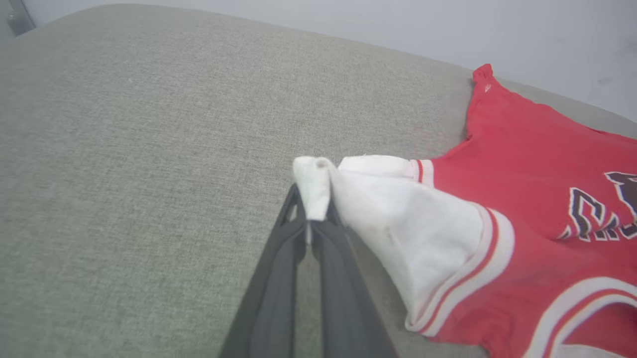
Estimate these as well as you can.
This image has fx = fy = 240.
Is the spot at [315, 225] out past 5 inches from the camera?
No
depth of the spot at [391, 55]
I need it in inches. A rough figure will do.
About 14 inches
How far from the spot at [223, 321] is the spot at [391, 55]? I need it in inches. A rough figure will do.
About 15 inches
